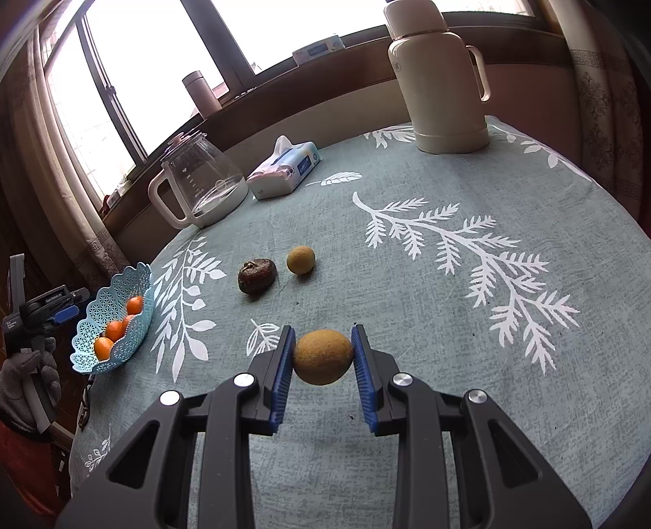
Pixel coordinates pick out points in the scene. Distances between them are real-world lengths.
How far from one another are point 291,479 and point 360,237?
211 mm

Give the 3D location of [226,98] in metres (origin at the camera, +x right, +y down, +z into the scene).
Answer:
(-0.302, -0.532, 0.605)

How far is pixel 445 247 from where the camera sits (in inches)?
7.26

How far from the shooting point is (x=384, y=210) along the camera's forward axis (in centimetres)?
25.1

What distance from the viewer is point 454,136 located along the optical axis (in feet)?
0.92

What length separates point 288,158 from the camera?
0.41 meters

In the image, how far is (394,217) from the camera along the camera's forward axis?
0.24 metres

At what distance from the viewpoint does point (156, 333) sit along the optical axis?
279mm

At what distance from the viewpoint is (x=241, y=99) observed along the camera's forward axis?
0.52m

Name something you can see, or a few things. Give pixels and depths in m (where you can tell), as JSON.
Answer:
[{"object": "cream thermos", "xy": [442, 81], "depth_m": 0.234}, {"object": "table", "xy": [509, 326], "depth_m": 0.118}, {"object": "tissue pack", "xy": [285, 171], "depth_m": 0.389}, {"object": "brownish-yellow fruit", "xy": [322, 357], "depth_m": 0.102}, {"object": "glass kettle", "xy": [195, 187]}]

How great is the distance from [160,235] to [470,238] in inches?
40.23

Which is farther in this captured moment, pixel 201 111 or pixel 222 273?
pixel 201 111

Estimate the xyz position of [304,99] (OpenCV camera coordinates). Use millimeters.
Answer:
(-48, -421, 517)

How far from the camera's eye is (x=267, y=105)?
0.53 m

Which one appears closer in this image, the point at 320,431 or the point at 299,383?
the point at 320,431

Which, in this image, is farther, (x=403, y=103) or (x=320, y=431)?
(x=403, y=103)

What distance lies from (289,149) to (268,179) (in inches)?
3.73

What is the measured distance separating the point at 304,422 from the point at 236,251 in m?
0.25
